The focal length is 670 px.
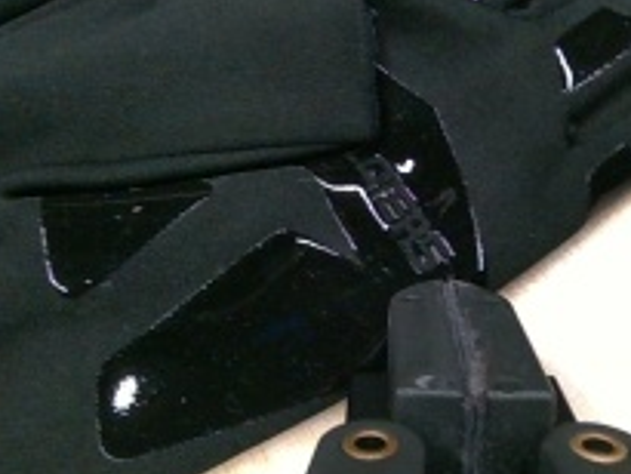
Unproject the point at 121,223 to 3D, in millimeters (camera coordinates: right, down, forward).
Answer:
(-33, -2, 119)

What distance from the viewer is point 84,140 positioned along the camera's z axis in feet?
0.425

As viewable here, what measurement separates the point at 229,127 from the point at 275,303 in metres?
0.038

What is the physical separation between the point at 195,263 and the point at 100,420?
0.095 feet

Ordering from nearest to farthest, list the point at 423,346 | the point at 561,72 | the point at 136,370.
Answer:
the point at 423,346 < the point at 136,370 < the point at 561,72

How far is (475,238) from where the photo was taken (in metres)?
0.112

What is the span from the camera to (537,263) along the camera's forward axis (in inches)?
4.38

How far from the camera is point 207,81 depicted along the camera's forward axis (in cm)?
13.4

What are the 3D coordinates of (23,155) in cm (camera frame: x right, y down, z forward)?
(-5.3, -1.5, 12.9)

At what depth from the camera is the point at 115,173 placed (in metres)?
0.126

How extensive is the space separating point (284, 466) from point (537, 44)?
3.71 inches

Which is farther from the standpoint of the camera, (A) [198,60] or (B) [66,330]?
(A) [198,60]

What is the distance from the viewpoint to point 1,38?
15.3 centimetres

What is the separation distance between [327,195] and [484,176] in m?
0.028

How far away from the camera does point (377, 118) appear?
0.130 meters

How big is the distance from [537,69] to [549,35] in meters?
0.010

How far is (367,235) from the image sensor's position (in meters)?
0.115

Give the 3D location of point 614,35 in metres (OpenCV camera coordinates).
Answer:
(0.060, -0.040, 0.132)

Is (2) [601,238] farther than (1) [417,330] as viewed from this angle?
Yes

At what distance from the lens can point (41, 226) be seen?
0.391 ft

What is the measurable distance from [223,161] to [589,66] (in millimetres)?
72

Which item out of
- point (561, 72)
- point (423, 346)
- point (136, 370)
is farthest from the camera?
point (561, 72)

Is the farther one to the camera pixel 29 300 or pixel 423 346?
pixel 29 300
